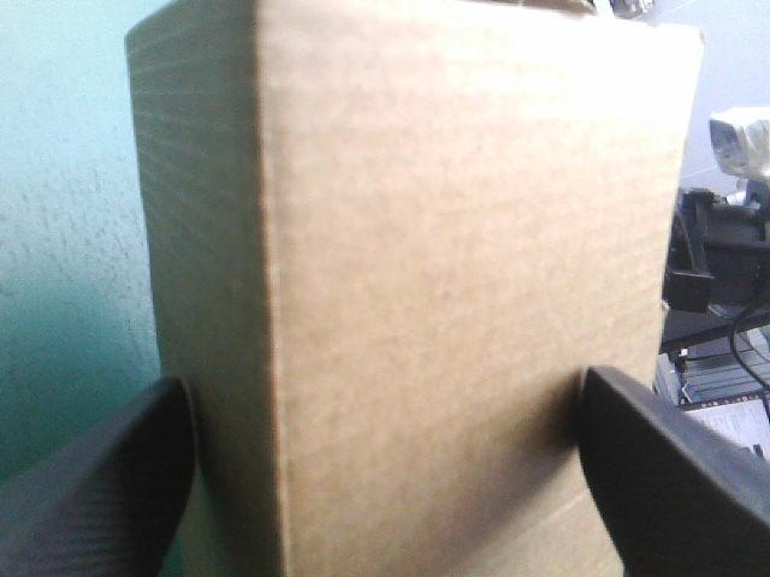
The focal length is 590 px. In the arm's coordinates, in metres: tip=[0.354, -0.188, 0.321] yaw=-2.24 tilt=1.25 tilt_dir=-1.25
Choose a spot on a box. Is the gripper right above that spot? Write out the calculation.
Box: pixel (410, 198)
Spot straight below the gripper: (388, 414)
Offset right in the image ≈ -0.042 m (measured in the arm's xy plane; from this camera angle, the point appears right of the landing spot)
Offset up in the image ≈ 0.016 m
Image right, in the arm's axes = (cos(yaw), sin(yaw)) = (cos(-2.24), sin(-2.24)) = (-0.620, -0.784)
Image up, in the arm's axes = (-sin(yaw), cos(yaw)) = (0.784, -0.620)
Move = offset right × image right + offset up × image up = -0.042 × (-0.620, -0.784) + 0.016 × (0.784, -0.620) = (0.039, 0.023) m
New position = tip + move = (0.354, -0.188) + (0.039, 0.023) = (0.393, -0.165) m
Length of the move = √(0.039² + 0.023²) = 0.045 m
Lined up (within 0.02 m)? 0.045 ≥ 0.02, so no
